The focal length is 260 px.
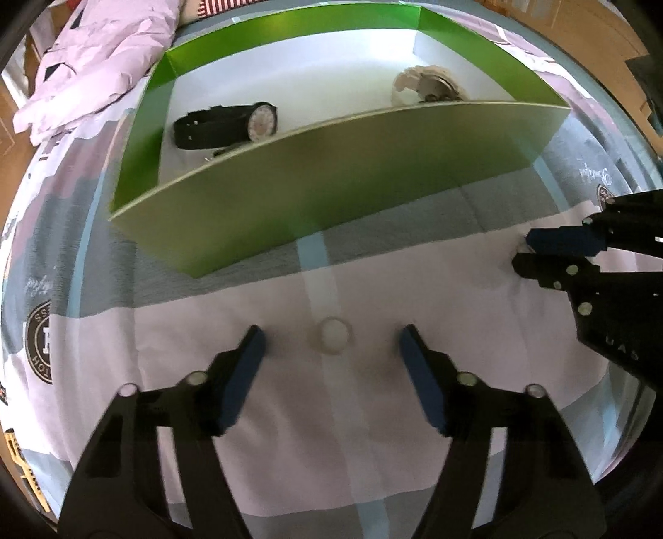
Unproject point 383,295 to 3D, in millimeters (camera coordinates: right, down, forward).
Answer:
(27, 16, 129)

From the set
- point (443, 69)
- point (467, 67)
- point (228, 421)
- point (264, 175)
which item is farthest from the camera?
point (467, 67)

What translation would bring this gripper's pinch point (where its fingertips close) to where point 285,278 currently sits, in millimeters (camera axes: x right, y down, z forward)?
(-24, -27, 3)

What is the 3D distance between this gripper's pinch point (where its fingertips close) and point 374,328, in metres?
0.023

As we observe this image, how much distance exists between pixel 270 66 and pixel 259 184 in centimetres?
20.8

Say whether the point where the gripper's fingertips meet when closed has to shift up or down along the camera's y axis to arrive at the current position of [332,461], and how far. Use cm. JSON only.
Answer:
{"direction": "down", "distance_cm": 6.3}

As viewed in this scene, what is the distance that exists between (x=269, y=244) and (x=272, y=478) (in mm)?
128

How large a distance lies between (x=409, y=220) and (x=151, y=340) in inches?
6.76

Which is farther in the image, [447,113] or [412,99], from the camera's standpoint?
[412,99]

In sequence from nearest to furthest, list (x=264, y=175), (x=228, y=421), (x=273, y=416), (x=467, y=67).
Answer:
(x=228, y=421)
(x=264, y=175)
(x=273, y=416)
(x=467, y=67)

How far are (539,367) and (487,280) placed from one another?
68mm

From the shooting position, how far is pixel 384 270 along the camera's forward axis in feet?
0.439

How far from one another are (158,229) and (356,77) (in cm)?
22.3

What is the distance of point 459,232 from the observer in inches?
5.52

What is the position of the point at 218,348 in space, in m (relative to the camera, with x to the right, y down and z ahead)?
(-0.060, 0.045, 0.121)

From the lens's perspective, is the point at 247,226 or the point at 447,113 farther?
the point at 247,226

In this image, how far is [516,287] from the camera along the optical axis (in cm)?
12.7

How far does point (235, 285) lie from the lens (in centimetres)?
13.3

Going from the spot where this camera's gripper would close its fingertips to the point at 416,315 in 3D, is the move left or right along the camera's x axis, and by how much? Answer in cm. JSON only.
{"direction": "right", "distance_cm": 4.4}

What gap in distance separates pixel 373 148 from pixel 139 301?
6.38 inches

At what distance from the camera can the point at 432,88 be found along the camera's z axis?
0.523 feet

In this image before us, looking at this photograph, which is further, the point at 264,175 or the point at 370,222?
the point at 370,222

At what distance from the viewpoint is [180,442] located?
0.045 m

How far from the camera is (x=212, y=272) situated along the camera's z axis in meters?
0.136

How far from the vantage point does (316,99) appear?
186mm

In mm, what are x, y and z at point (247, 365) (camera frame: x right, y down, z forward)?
(-33, 40, 92)

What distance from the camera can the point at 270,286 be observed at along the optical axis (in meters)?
0.132
